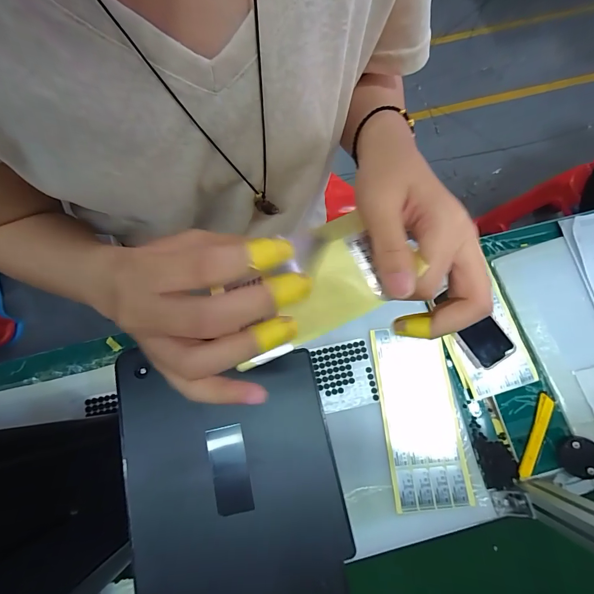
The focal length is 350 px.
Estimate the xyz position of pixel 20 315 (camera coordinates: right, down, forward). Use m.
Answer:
(-1.049, 0.070, 1.314)

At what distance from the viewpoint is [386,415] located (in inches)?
22.60

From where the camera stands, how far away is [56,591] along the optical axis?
1.041ft

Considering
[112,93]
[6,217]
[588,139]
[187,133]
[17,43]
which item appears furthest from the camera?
[588,139]

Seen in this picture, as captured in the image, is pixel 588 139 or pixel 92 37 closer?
pixel 92 37

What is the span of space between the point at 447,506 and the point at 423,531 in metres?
0.056

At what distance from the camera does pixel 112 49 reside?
179 millimetres

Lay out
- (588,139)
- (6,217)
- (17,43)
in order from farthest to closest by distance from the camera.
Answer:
(588,139), (6,217), (17,43)

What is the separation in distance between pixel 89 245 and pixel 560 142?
207.4cm

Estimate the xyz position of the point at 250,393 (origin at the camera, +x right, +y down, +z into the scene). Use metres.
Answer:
(-0.021, 0.043, 0.157)

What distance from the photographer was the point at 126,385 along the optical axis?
253 mm

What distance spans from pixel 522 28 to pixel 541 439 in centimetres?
202.9

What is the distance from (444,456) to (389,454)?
0.281 ft

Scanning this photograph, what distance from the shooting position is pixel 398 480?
550 millimetres

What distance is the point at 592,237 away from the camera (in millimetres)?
637

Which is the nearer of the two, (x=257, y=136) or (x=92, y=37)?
(x=92, y=37)

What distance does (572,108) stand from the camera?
1.651 m

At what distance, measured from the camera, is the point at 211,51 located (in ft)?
0.625

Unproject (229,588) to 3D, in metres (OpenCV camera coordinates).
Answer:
(-0.043, 0.183, 0.223)

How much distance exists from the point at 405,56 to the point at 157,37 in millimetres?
197

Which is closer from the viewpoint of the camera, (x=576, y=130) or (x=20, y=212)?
(x=20, y=212)

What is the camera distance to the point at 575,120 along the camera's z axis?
63.09 inches

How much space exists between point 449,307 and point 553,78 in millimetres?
2092
